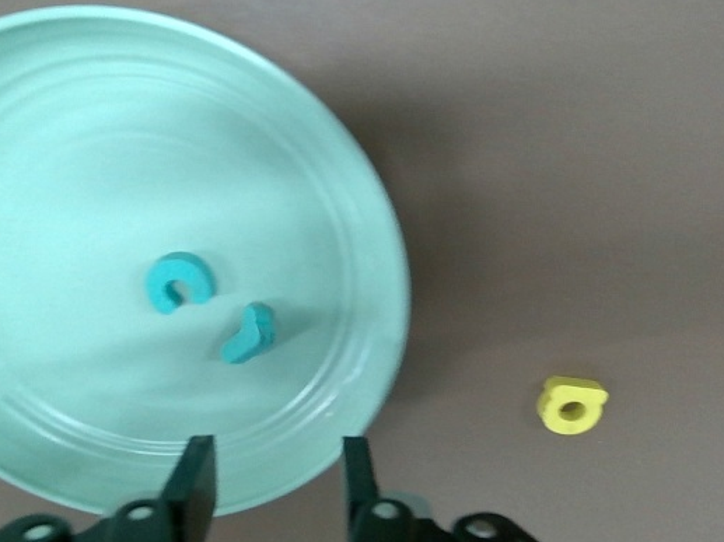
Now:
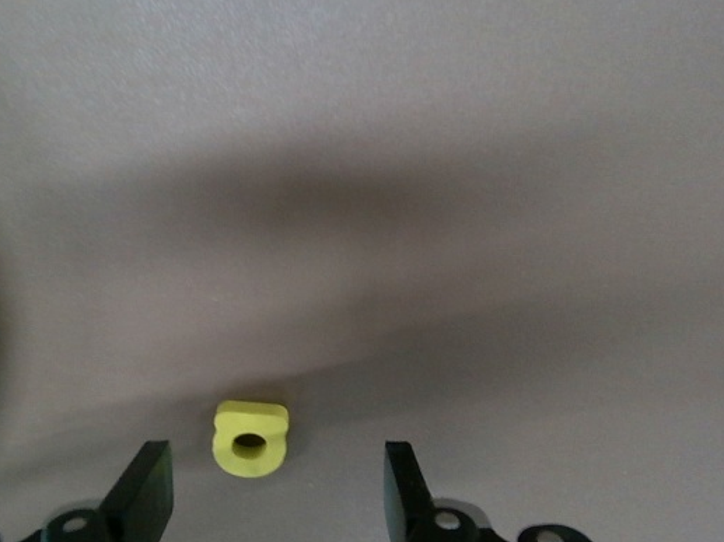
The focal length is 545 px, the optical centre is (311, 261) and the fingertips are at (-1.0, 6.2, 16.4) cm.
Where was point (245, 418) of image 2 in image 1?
[573, 390]
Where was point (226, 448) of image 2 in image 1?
[554, 413]
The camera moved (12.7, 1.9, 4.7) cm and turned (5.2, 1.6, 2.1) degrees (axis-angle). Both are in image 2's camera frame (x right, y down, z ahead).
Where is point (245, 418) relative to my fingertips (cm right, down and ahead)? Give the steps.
Match in image 1: (573, 390)
Lens distortion: small
Corrected for the turn = (573, 390) rotated by (-5.2, -1.6, -2.1) degrees = (566, 432)
Parallax in x = 566 - 245 = 321 px
Pixels from centre = 566 - 311 = 255 px
Depth = (focal length · move right - pixels from centre · move ahead) / parallax = (545 · 12.7 - 255 · 4.7) / 321 = (6921.5 - 1198.5) / 321 = 5723 / 321 = 17.8 cm
Right of the camera = (x - centre x) · depth / focal length = (245 - 311) · 17.8 / 545 = -2.2 cm
Down from the camera = (y - centre y) · depth / focal length = (418 - 261) · 17.8 / 545 = 5.1 cm
Offset = (right, down, depth) - fingertips = (-2.2, 5.1, 17.8) - (-1.0, 6.2, 16.4) = (-1.2, -1.1, 1.4) cm
Between the fingers? maybe
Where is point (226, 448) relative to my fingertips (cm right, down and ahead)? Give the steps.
Match in image 1: (554, 413)
Lens distortion: small
Corrected for the turn = (554, 413) rotated by (-5.2, -1.6, -2.1) degrees = (549, 457)
Parallax in x = 549 - 226 = 323 px
Pixels from centre = 549 - 311 = 238 px
Depth = (focal length · move right - pixels from centre · move ahead) / parallax = (545 · 12.7 - 238 · 4.7) / 323 = (6921.5 - 1118.6) / 323 = 5802.9 / 323 = 18.0 cm
Right of the camera = (x - centre x) · depth / focal length = (226 - 311) · 18.0 / 545 = -2.8 cm
Down from the camera = (y - centre y) · depth / focal length = (448 - 261) · 18.0 / 545 = 6.2 cm
Offset = (right, down, depth) - fingertips = (-2.8, 6.2, 18.0) - (-1.0, 6.2, 16.4) = (-1.8, 0.0, 1.6) cm
Between the fingers? no
